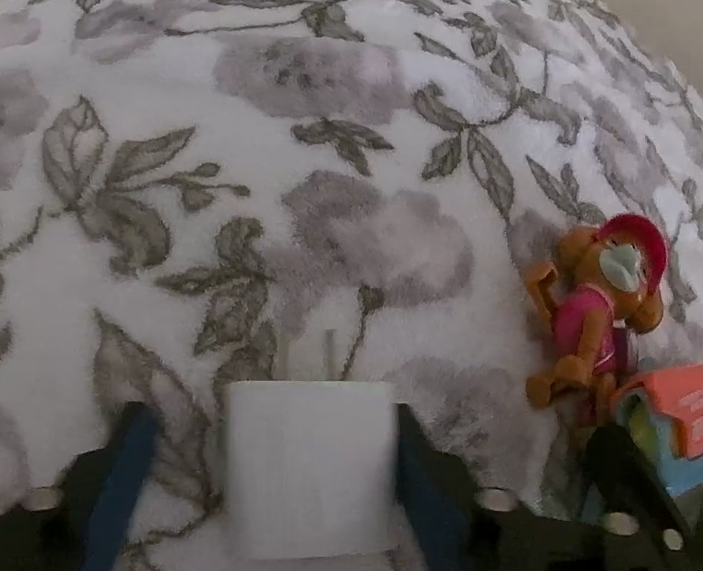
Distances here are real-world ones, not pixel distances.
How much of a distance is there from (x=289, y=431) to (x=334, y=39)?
0.486 ft

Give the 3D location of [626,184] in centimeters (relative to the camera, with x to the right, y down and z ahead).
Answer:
(14.2, -5.0, 19.6)

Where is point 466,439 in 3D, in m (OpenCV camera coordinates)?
(0.037, 0.047, 0.134)

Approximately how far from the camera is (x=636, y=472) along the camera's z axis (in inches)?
4.14

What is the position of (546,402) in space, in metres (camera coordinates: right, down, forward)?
(0.068, 0.038, 0.141)

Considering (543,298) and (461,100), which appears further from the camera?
(461,100)

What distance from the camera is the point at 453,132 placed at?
0.17 m

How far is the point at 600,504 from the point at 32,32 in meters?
0.30

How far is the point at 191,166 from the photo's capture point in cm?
13.9

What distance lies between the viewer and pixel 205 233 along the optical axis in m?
0.13

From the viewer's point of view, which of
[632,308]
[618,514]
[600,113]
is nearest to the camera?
[618,514]

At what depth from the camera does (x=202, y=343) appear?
0.401 ft

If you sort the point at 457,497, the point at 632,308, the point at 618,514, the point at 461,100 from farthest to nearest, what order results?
1. the point at 461,100
2. the point at 632,308
3. the point at 618,514
4. the point at 457,497

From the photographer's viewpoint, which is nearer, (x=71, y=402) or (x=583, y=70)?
(x=71, y=402)

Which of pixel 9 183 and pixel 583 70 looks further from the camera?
pixel 583 70

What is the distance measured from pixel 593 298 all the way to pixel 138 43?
0.19 meters

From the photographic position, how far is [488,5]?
224 millimetres

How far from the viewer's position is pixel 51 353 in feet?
0.36

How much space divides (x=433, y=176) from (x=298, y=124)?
0.05 m

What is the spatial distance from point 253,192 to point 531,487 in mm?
135

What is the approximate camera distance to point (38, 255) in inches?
4.56

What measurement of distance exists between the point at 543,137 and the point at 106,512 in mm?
210

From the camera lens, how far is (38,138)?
0.418 feet
